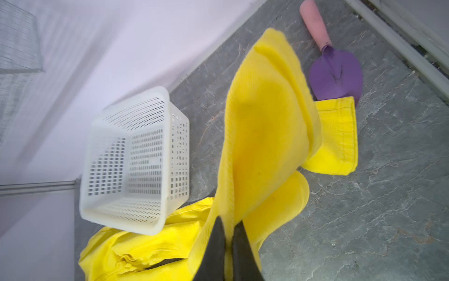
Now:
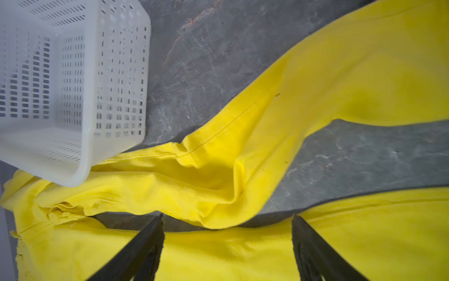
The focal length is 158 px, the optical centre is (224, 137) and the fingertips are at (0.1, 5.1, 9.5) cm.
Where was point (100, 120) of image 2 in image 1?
[172, 188]
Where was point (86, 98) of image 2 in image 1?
[164, 175]
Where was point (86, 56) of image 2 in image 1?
[164, 149]
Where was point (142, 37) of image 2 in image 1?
[185, 130]
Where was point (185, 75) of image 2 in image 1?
[213, 150]
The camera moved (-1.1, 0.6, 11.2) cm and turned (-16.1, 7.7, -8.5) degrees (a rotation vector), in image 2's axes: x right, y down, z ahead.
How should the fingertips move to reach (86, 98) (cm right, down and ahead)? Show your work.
Same point in image 1: (164, 175)
Lens distortion: small
Corrected for the turn = (164, 175) rotated by (16.1, -7.7, 8.5) degrees = (138, 120)
Parallax in x = 138 - 86 = 52 px
Pixels from centre = 138 - 224 = -86 px
Depth = (focal length * move right - pixels from centre * move ahead) / parallax = (158 * (-1.1) - (-86) * 11.2) / 52 = (-173.8 - (-963.2)) / 52 = 789.4 / 52 = 15.2 cm
Right of the camera ~ -13.4 cm
Down from the camera ~ -3.6 cm
From the fingertips = (right, down, depth) - fingertips = (-13.4, -3.6, 15.2) - (0.1, 5.1, 9.5) = (-13.5, -8.7, 5.7) cm
Is that point where the fingertips would close? no
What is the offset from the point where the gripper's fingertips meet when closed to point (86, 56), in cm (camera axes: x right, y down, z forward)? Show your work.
Same point in image 1: (164, 149)
Lens distortion: small
Corrected for the turn = (164, 149) rotated by (16.1, -7.7, 8.5) degrees = (138, 92)
Parallax in x = 138 - 86 = 52 px
Pixels from centre = 138 - 224 = -86 px
Depth = (focal length * move right - pixels from centre * move ahead) / parallax = (158 * (-1.1) - (-86) * 11.2) / 52 = (-173.8 - (-963.2)) / 52 = 789.4 / 52 = 15.2 cm
Right of the camera ~ -13.4 cm
Down from the camera ~ -7.4 cm
From the fingertips = (right, down, depth) - fingertips = (-13.4, -7.4, 15.2) - (0.1, 5.1, 9.5) = (-13.5, -12.5, 5.7) cm
Is that point where the fingertips would close? no
